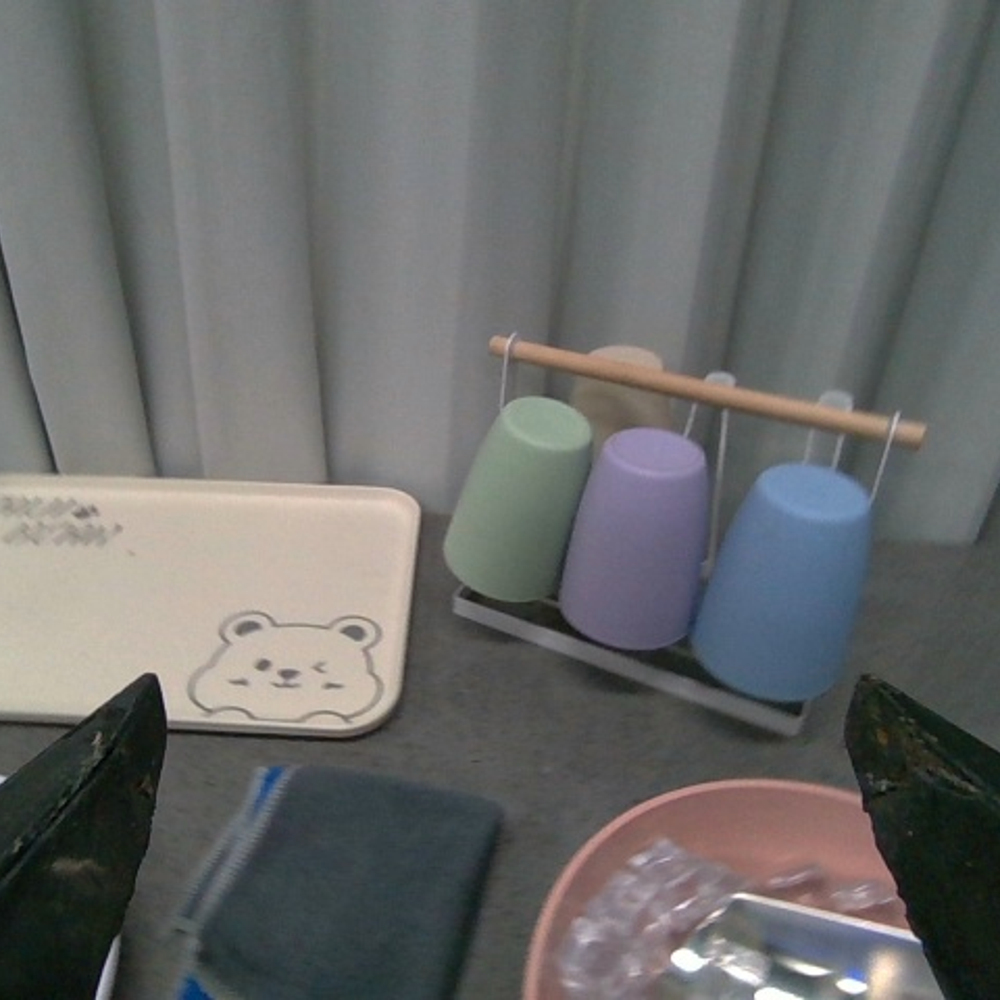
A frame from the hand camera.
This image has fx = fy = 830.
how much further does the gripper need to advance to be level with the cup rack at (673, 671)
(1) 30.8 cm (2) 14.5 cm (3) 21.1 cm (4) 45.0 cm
1
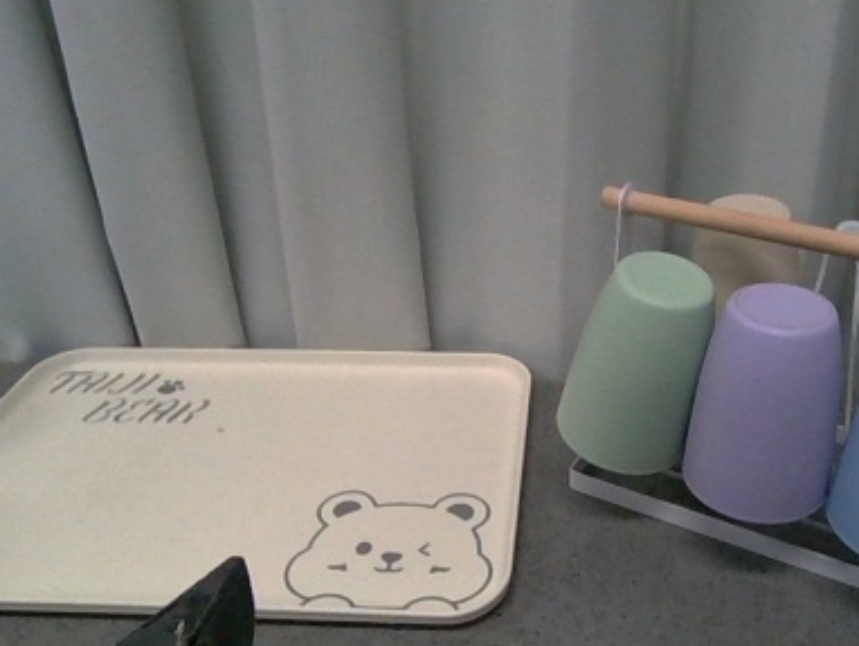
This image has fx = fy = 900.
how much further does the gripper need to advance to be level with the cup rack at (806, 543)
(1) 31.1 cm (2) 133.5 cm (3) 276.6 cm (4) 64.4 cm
1
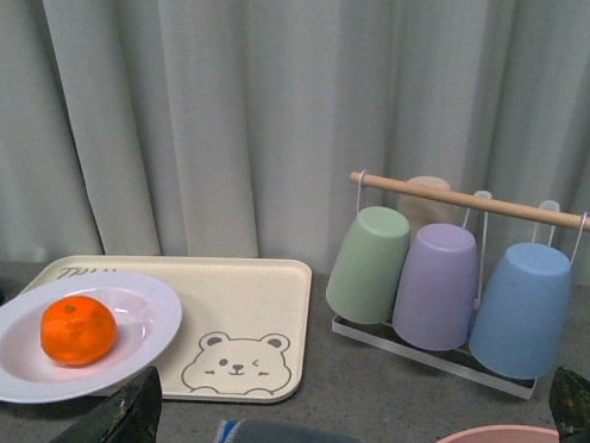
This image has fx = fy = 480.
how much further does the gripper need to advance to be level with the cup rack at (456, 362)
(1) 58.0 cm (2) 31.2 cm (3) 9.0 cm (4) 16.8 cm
2
